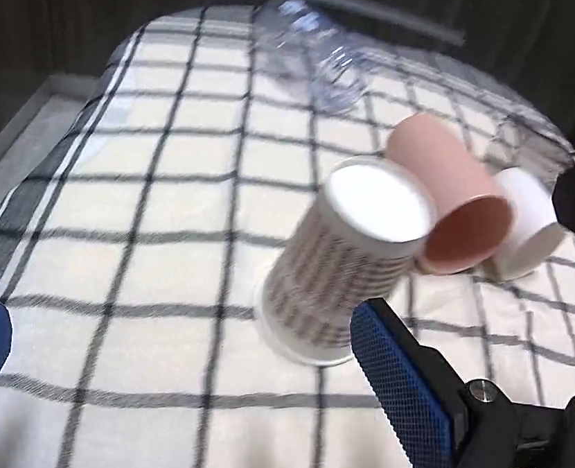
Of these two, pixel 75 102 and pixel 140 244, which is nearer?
pixel 140 244

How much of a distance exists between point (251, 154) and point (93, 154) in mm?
116

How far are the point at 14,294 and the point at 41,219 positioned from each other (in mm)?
57

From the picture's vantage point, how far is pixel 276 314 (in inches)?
8.62

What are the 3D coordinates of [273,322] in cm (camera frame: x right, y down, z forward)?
(-0.6, 4.6, 22.2)

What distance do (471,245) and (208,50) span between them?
31.1 cm

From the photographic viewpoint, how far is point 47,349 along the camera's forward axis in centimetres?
17.9

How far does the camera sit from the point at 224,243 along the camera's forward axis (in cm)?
25.4

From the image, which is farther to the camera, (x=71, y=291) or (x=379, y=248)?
(x=71, y=291)

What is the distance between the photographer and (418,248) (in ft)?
0.58

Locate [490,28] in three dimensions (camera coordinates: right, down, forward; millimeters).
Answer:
(477, -421, 789)

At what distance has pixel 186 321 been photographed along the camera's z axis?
216 mm

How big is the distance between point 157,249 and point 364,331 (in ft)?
0.52

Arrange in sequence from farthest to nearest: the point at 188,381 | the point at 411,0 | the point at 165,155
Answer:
1. the point at 411,0
2. the point at 165,155
3. the point at 188,381

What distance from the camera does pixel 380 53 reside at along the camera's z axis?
1.615 feet

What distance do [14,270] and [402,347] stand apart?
0.20 m

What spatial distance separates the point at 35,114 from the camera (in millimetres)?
896

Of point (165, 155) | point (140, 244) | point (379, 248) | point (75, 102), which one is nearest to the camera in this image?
point (379, 248)

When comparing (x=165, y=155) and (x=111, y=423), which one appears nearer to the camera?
(x=111, y=423)

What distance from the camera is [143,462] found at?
0.537 feet

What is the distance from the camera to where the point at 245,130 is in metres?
0.33

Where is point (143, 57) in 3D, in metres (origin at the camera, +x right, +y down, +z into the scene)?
(-0.135, -0.171, 0.369)

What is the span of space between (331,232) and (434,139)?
6.12 inches
